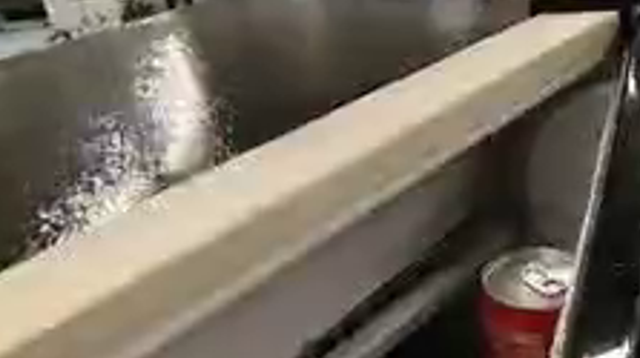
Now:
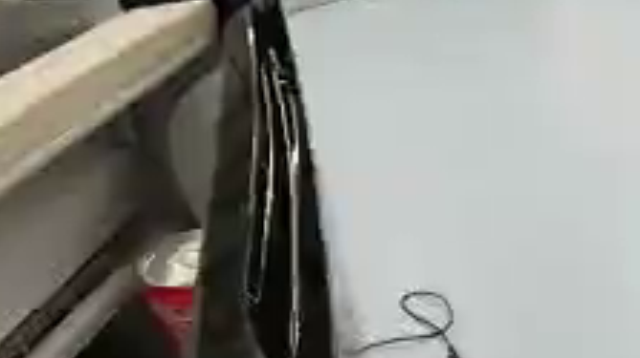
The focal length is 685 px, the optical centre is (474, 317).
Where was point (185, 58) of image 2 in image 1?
[580, 72]
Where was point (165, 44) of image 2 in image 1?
[568, 55]
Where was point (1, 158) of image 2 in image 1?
[420, 149]
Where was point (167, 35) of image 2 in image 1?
[572, 47]
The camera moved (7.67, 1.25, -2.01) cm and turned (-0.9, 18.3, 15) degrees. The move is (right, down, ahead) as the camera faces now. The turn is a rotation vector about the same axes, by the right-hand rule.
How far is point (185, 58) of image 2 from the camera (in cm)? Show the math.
Same point in image 1: (580, 72)
Lens distortion: small
Without the rotation = (580, 72) rotated by (0.9, -18.3, -15) degrees = (291, 65)
Parallax in x = 291 - 185 = 106 px
Pixels from centre = 291 - 474 = -183 px
Depth = (focal length × move right - pixels from centre × move ahead) / parallax = (685 × 7.67 - (-183) × (-2.01)) / 106 = (5253.95 - 367.83) / 106 = 4886.12 / 106 = 46.1 cm
